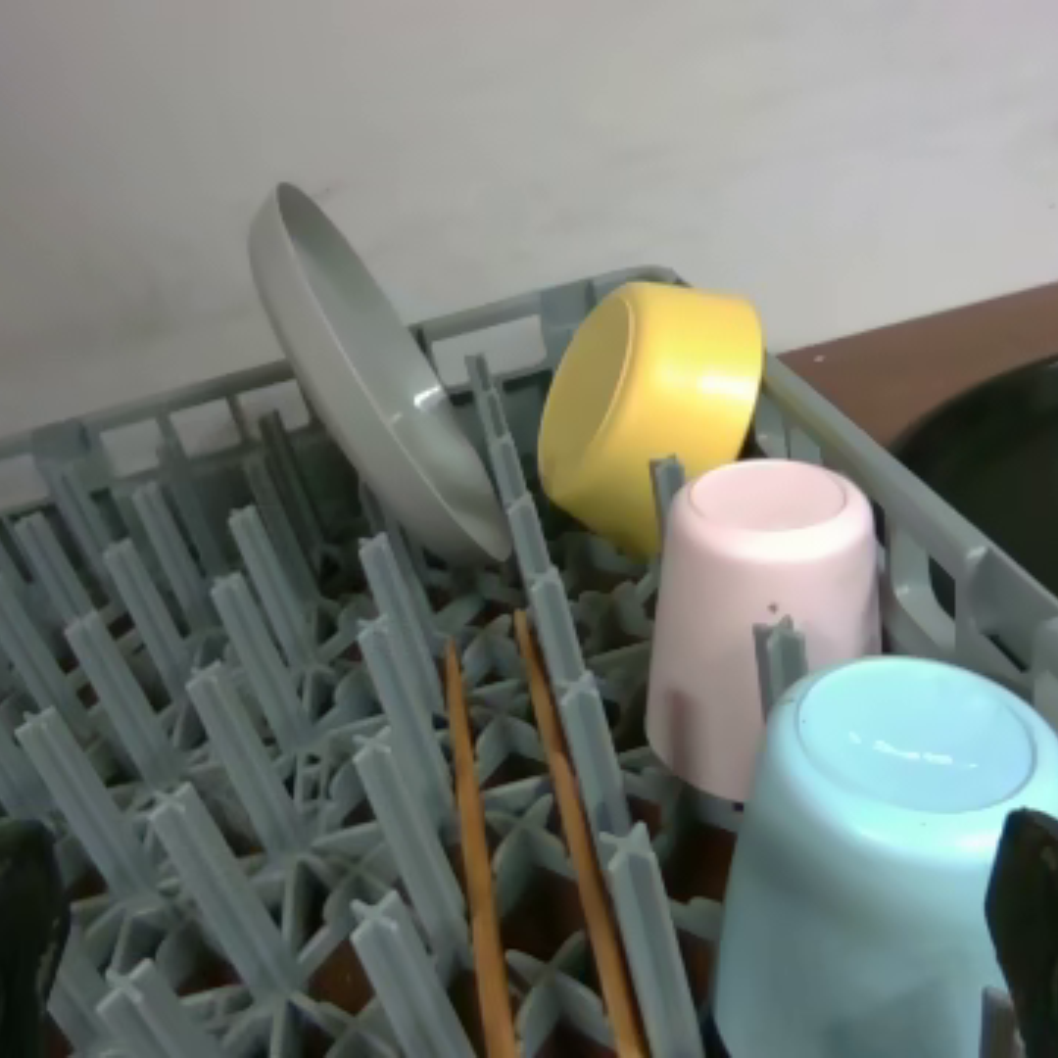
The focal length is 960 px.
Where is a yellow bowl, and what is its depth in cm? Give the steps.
Position in the image: (659, 368)
Edges: (589, 528), (707, 292)
Size in the image = √((707 - 589)² + (528 - 292)²) = 264 px
Physical size ≈ 10.7 cm
Distance from the camera = focal length × physical size / size in the image = 960 × 10.7 / 264 = 38.9 cm
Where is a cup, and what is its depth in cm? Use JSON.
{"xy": [906, 753], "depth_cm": 18.1}
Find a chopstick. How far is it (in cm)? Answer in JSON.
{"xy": [489, 953], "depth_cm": 26.0}
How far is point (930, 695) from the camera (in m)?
0.194
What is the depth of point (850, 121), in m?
0.567
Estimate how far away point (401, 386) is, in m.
0.488
